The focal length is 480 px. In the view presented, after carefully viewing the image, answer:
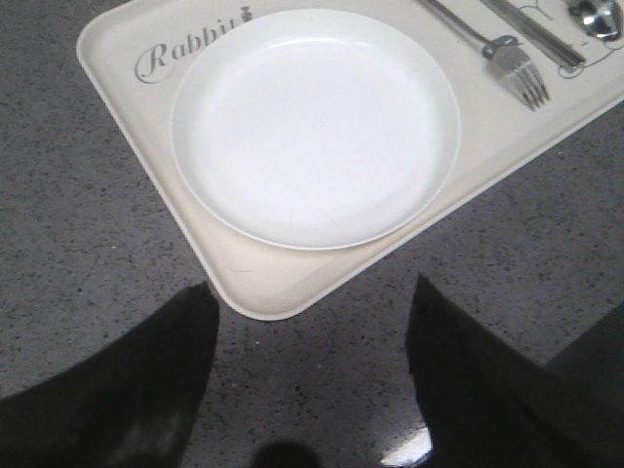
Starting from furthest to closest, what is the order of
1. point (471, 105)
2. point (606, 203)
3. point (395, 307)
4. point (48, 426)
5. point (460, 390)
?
1. point (471, 105)
2. point (606, 203)
3. point (395, 307)
4. point (460, 390)
5. point (48, 426)

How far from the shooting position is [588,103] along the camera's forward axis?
0.332 metres

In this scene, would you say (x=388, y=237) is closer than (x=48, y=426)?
No

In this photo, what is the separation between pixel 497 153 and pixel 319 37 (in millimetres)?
153

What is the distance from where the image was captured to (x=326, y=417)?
0.250 metres

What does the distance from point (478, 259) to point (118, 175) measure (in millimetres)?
234

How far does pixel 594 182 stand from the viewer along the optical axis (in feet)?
1.006

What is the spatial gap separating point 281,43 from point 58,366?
0.837 ft

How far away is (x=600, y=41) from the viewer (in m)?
0.354

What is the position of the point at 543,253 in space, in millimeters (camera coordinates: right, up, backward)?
(138, -24, -287)

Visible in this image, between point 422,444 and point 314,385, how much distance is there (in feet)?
0.202

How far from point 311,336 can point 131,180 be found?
0.511 feet

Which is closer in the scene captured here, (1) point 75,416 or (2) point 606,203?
(1) point 75,416

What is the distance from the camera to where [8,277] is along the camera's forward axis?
0.941 ft

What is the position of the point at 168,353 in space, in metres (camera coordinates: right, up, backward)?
(-0.028, -0.027, -0.092)

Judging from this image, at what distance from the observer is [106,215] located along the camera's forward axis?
30.3 centimetres

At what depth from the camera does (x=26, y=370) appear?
26.3 centimetres

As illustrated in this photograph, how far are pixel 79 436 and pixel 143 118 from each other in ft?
0.973

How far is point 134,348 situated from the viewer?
8.5 centimetres

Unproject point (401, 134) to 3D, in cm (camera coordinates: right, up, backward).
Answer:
(5.9, 5.3, -32.1)

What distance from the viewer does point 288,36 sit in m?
0.354

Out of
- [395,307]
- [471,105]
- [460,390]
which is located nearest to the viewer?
[460,390]

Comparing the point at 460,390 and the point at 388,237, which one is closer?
the point at 460,390
